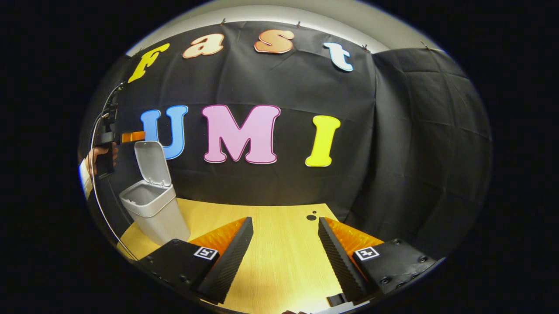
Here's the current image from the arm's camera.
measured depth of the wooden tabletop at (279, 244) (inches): 19.3
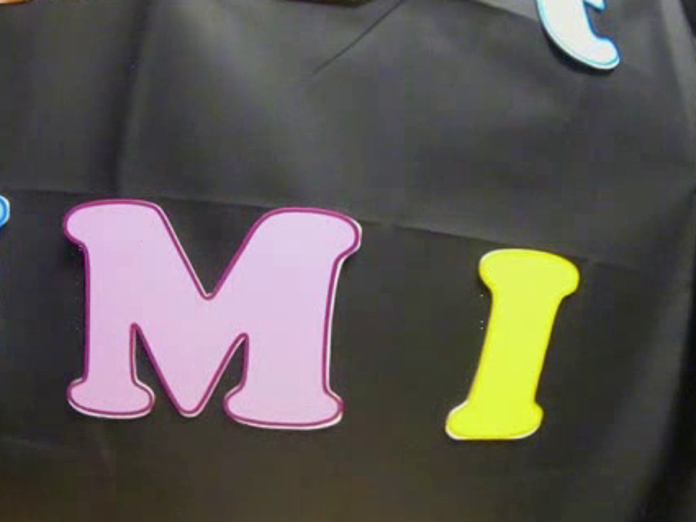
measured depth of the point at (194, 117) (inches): 23.5
